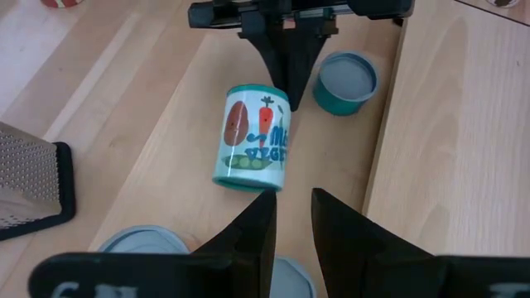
- how far is the hand from the grater at the finger tips
Roughly is fine.
- The grater lies roughly 22 cm from the fingertips.
- To point the jaws dead-on at the teal can @ column 346, row 84, how much should they move horizontally and vertically in the gripper's own frame? Roughly is fine.
- Pointing the fingers straight at the teal can @ column 346, row 84 calls for a shift of 7 cm right and 3 cm up.
- Looking down the gripper's axis, how far ahead of the tips is the teal can @ column 346, row 84? Roughly is fine.
- The remaining forward travel before the fingers are even with the teal can @ column 346, row 84 is 20 cm.
